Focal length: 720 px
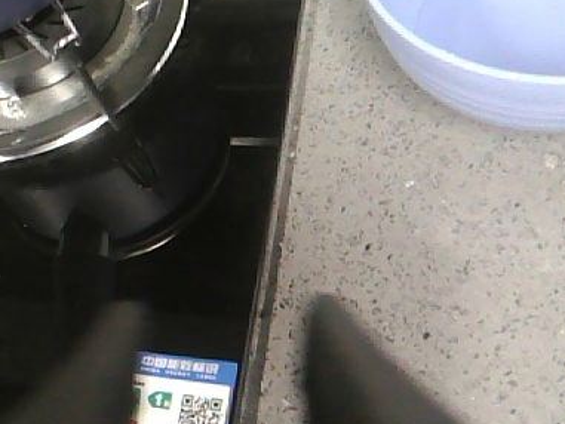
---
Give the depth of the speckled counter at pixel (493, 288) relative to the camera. About 287mm
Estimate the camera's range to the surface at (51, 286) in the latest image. About 313mm
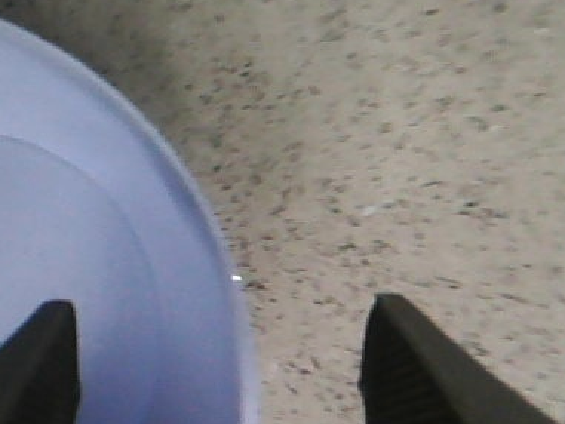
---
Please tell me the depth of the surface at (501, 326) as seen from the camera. About 216mm
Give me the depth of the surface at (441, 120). About 213mm
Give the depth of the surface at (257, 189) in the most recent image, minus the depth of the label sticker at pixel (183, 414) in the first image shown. -69mm
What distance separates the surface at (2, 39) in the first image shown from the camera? About 343mm
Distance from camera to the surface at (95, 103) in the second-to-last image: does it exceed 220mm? Yes
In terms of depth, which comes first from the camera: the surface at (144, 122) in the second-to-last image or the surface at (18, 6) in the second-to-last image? The surface at (18, 6) in the second-to-last image
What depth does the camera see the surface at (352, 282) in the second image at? About 212mm
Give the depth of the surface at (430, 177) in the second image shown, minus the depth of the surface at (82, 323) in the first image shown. -89mm
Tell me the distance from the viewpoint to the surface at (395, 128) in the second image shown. About 212mm
